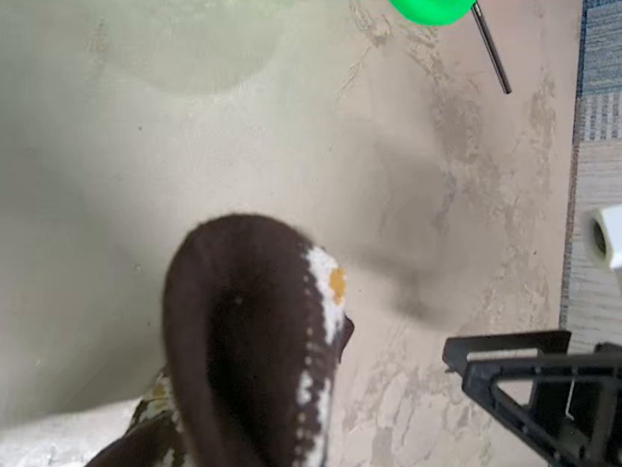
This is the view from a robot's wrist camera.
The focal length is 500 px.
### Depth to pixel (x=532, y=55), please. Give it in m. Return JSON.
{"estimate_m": 0.560}

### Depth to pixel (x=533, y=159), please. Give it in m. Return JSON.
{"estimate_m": 0.566}

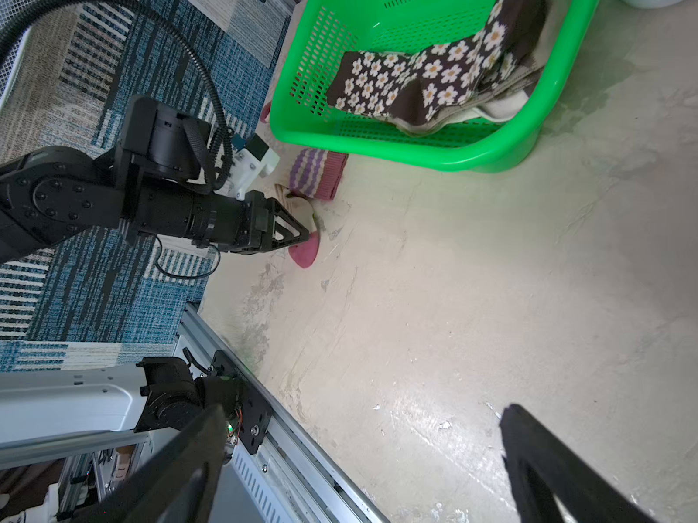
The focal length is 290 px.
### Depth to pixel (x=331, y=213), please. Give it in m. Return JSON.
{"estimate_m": 0.453}

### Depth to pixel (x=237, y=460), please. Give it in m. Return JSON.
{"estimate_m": 0.475}

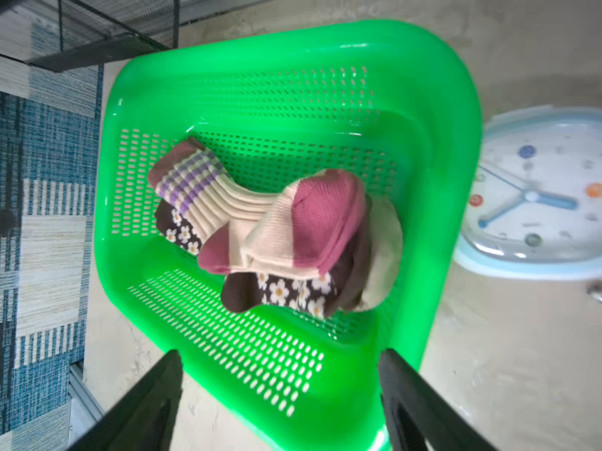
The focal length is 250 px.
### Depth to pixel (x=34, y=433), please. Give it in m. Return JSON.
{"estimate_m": 0.565}

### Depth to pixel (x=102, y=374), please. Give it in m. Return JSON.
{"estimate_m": 0.517}

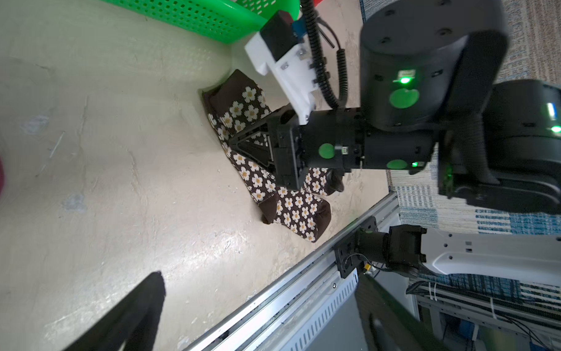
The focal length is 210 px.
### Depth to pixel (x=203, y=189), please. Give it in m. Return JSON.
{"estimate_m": 0.253}

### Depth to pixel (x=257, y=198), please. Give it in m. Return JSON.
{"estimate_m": 0.308}

